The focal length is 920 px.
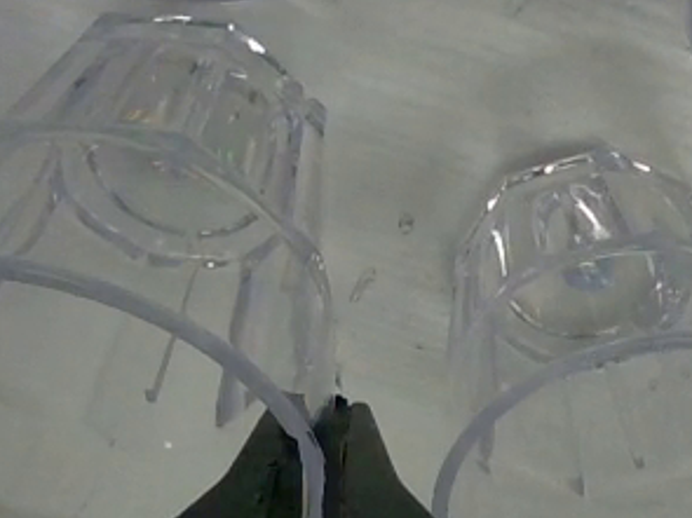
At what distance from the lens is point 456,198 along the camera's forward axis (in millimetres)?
232

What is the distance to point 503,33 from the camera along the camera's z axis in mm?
209

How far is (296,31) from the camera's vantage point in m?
0.212

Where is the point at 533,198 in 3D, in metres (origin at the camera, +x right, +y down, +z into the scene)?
(0.047, -0.015, 0.228)

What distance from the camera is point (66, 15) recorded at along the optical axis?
213mm

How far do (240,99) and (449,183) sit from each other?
0.055 m

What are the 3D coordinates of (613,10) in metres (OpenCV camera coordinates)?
(0.060, -0.055, 0.205)

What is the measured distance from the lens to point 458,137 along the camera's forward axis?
0.223 m

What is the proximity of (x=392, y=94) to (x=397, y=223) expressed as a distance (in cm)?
3.5

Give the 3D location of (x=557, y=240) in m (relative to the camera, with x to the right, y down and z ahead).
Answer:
(0.053, -0.005, 0.231)

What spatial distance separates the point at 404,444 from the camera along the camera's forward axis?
276 mm

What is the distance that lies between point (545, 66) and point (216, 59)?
0.249ft

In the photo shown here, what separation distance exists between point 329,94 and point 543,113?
0.051 metres

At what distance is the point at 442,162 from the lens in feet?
0.744

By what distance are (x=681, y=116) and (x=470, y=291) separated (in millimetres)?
68

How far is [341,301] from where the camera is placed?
0.818 feet

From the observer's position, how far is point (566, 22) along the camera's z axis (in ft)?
0.680
